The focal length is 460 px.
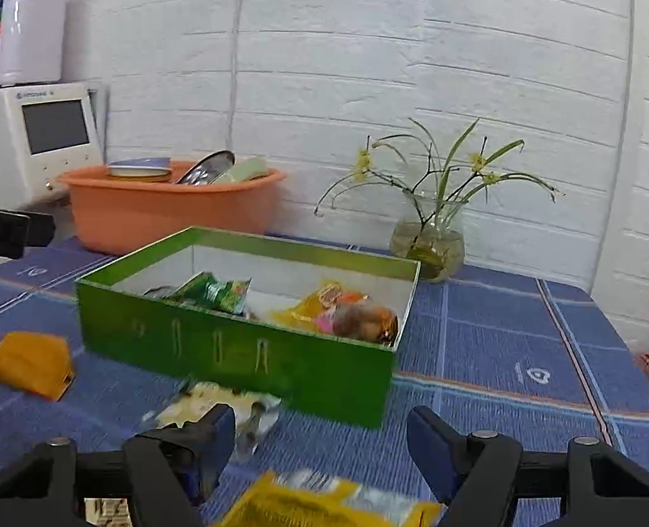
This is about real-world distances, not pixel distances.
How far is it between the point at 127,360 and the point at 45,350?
0.247 ft

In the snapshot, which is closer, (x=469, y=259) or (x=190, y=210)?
(x=190, y=210)

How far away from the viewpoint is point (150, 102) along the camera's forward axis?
32.49 inches

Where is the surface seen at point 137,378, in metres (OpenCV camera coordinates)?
(-0.156, 0.094, 0.356)

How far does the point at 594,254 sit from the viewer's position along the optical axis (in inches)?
27.11

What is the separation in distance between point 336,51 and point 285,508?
70.3cm

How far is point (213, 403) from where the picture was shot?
31.6 cm

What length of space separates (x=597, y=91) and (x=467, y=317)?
0.44 m

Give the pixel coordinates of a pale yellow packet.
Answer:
(196, 401)

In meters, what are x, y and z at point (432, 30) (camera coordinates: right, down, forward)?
(0.172, -0.377, 0.664)

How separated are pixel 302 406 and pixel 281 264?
0.23m

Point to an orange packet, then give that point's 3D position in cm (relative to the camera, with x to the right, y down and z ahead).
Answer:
(28, 363), at (-24.5, 7.8, 32.0)

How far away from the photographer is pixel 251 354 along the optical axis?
0.33m

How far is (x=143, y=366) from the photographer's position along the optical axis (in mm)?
369

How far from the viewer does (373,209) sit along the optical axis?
2.544ft

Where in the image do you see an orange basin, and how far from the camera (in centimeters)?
(172,206), 56.6 centimeters

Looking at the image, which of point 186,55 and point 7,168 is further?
point 186,55

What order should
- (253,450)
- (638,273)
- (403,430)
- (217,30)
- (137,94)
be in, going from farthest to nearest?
(137,94) > (217,30) > (638,273) > (403,430) > (253,450)

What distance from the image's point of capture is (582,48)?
60.2cm

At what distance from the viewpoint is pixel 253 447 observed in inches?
11.16

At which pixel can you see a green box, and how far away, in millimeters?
(247, 350), 331 millimeters
